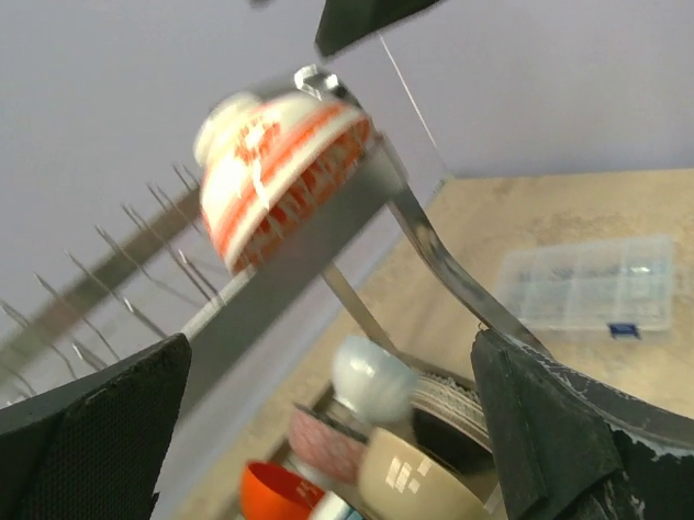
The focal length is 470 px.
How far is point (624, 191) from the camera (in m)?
0.697
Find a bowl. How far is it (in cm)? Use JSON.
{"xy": [280, 497], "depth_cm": 42.7}
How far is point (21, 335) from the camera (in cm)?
37.5
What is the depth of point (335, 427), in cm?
45.8
